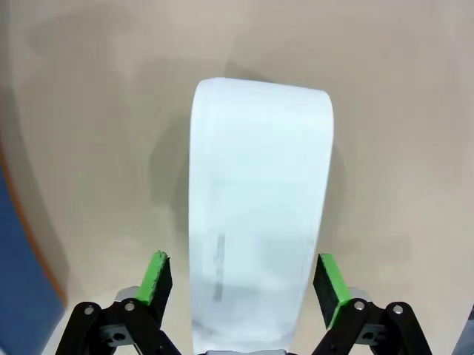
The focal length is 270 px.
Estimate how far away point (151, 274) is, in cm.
11.3
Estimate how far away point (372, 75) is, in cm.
13.5
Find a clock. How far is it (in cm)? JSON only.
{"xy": [255, 208], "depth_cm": 8.5}
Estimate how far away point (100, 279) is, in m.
0.191
